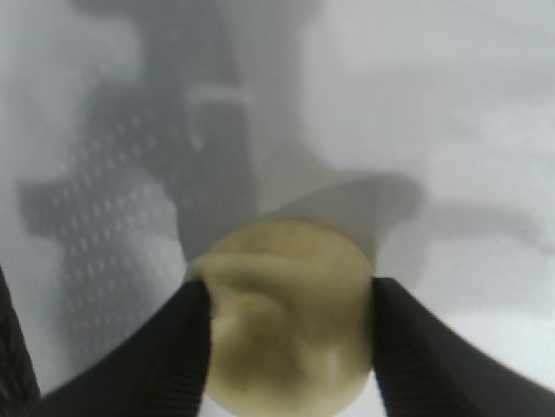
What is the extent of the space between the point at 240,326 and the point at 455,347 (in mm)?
52

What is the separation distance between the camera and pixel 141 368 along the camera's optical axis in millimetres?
78

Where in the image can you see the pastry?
(285, 305)

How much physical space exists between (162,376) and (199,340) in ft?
0.09

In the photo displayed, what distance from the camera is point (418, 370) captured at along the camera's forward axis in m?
0.08

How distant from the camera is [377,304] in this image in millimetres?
110

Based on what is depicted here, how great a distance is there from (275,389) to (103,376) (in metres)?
0.05

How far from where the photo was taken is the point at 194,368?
0.344ft

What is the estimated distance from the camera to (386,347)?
10.4 centimetres

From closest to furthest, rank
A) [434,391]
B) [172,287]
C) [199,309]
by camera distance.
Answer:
[434,391] < [199,309] < [172,287]

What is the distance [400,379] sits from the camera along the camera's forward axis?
3.75 inches

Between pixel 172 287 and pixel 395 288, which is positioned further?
pixel 172 287

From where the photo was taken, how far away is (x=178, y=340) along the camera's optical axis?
0.09 meters

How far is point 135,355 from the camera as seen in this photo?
82mm

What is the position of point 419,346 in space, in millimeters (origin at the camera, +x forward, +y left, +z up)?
(84, -26, -28)

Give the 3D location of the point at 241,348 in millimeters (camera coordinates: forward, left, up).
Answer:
(114, 10, -38)

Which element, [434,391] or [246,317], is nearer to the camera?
[434,391]
